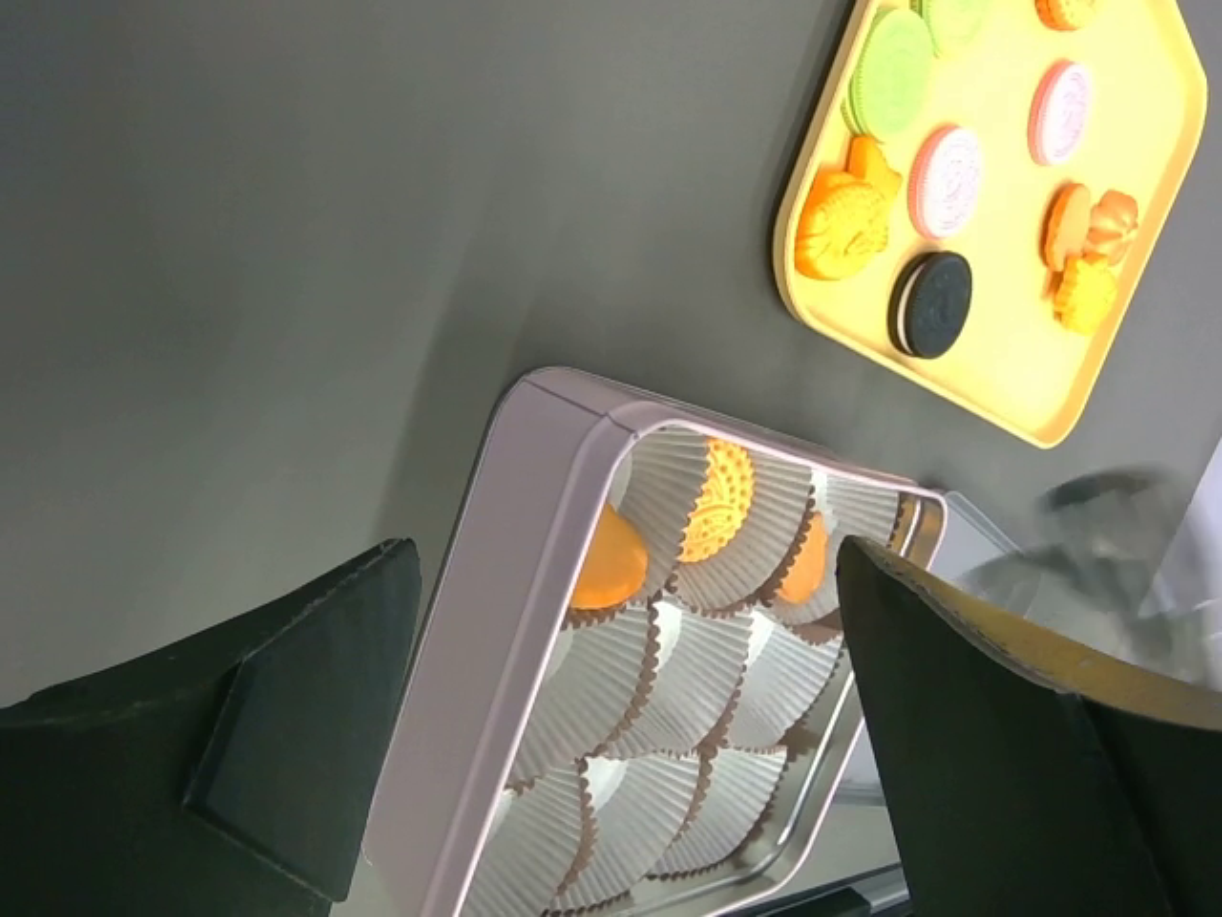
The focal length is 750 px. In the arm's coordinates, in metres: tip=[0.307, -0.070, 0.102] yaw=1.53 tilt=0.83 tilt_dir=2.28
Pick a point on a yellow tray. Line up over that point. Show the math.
Yellow tray: pixel (1024, 373)
Going straight down, the gripper lands at: (437, 444)
Error right in the picture ~ 0.346 m
Error up in the picture ~ -0.029 m (as if seen from straight overhead; perspective puts the point's pixel above the landing spot)
Picture right, in the arm's axes = (cos(yaw), sin(yaw)) = (cos(1.53), sin(1.53)) = (0.041, 0.999)
Picture up, in the arm's axes = (-sin(yaw), cos(yaw)) = (-0.999, 0.041)
Move = error right * picture right + error up * picture up = 0.346 * (0.041, 0.999) + (-0.029) * (-0.999, 0.041) = (0.043, 0.344) m
New position = tip + move = (0.307, -0.070) + (0.043, 0.344) = (0.350, 0.274) m
Length of the move = sqrt(0.043**2 + 0.344**2) = 0.347 m
Already lined up (within 0.02 m)? 0.347 >= 0.02, so no
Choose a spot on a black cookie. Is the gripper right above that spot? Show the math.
Black cookie: pixel (930, 297)
Going straight down, the gripper lands at: (437, 444)
Error right in the picture ~ 0.220 m
Error up in the picture ~ 0.026 m
Picture right, in the arm's axes = (cos(yaw), sin(yaw)) = (cos(1.53), sin(1.53)) = (0.041, 0.999)
Picture up, in the arm's axes = (-sin(yaw), cos(yaw)) = (-0.999, 0.041)
Move = error right * picture right + error up * picture up = 0.220 * (0.041, 0.999) + 0.026 * (-0.999, 0.041) = (-0.017, 0.221) m
New position = tip + move = (0.307, -0.070) + (-0.017, 0.221) = (0.290, 0.151) m
Length of the move = sqrt((-0.017)**2 + 0.221**2) = 0.222 m
Lined up (within 0.02 m)? 0.222 >= 0.02, so no
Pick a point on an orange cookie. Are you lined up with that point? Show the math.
Orange cookie: pixel (1066, 228)
Going straight down, the gripper lands at: (437, 444)
Error right in the picture ~ 0.343 m
Error up in the picture ~ 0.050 m
Picture right, in the arm's axes = (cos(yaw), sin(yaw)) = (cos(1.53), sin(1.53)) = (0.041, 0.999)
Picture up, in the arm's axes = (-sin(yaw), cos(yaw)) = (-0.999, 0.041)
Move = error right * picture right + error up * picture up = 0.343 * (0.041, 0.999) + 0.050 * (-0.999, 0.041) = (-0.036, 0.345) m
New position = tip + move = (0.307, -0.070) + (-0.036, 0.345) = (0.271, 0.275) m
Length of the move = sqrt((-0.036)**2 + 0.345**2) = 0.347 m
Lined up (within 0.02 m)? 0.347 >= 0.02, so no
